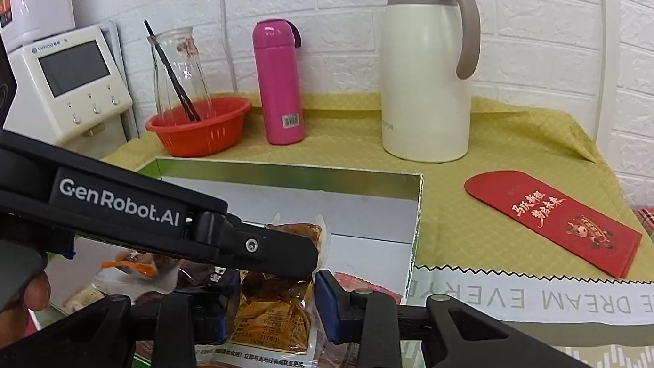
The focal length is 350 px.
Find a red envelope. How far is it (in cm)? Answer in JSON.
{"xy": [566, 221], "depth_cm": 27.1}
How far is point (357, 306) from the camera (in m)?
0.099
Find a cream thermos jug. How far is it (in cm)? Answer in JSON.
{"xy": [432, 26], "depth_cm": 36.7}
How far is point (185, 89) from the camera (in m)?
0.553
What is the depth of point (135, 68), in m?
0.727
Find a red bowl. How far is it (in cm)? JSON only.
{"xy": [181, 136], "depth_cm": 52.5}
